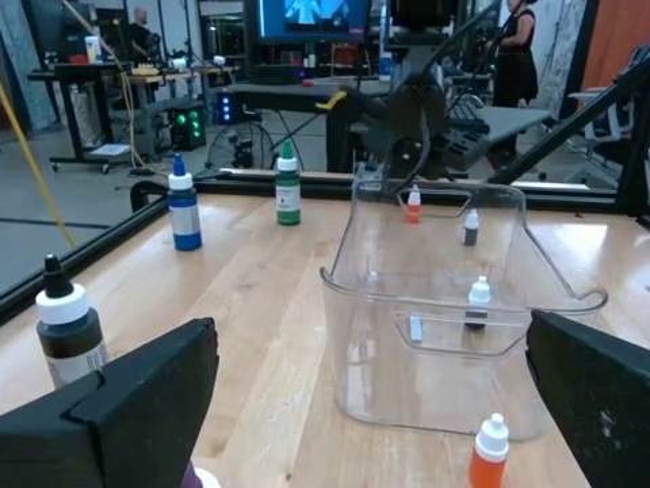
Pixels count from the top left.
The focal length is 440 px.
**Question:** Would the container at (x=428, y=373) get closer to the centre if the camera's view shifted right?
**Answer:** yes

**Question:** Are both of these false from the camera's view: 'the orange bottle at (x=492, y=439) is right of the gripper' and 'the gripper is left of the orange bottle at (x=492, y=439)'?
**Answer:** no

